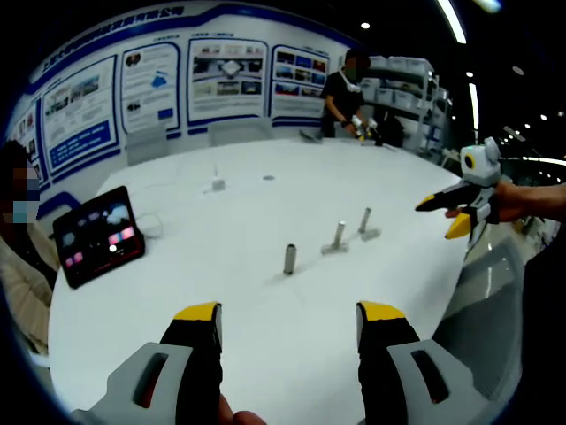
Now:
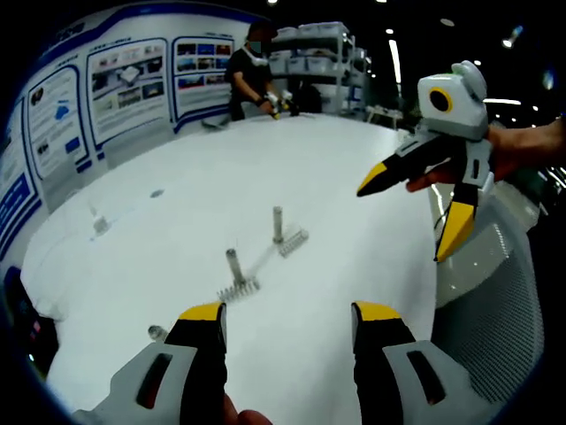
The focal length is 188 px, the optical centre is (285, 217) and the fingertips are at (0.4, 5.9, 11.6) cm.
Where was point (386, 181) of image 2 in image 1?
[433, 205]
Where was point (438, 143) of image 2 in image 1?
[468, 189]
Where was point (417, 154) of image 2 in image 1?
[455, 193]
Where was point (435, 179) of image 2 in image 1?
[460, 210]
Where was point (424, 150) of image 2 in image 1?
[459, 191]
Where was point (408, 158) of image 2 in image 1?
[448, 195]
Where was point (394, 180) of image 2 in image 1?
[437, 206]
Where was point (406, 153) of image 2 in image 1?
[447, 191]
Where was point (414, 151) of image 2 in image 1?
[452, 191]
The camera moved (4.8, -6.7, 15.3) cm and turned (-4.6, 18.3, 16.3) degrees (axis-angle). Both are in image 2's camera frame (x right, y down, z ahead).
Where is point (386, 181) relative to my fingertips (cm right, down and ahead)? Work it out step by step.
In image 1: (433, 205)
Lens distortion: too large to triangulate
Depth by eye ≈ 18.8 cm
Right of the camera ≈ 11.4 cm
Down from the camera ≈ -4.1 cm
Offset = (right, down, depth) - fingertips = (11.4, -4.1, 18.8) - (0.4, 5.9, 11.6) = (11.0, -10.0, 7.2) cm
Between the fingers? no
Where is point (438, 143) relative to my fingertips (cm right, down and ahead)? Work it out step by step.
In image 1: (468, 189)
Lens distortion: too large to triangulate
Depth by eye ≈ 14.4 cm
Right of the camera ≈ 16.7 cm
Down from the camera ≈ -8.0 cm
Offset = (right, down, depth) - fingertips = (16.7, -8.0, 14.4) - (0.4, 5.9, 11.6) = (16.3, -13.9, 2.8) cm
Between the fingers? no
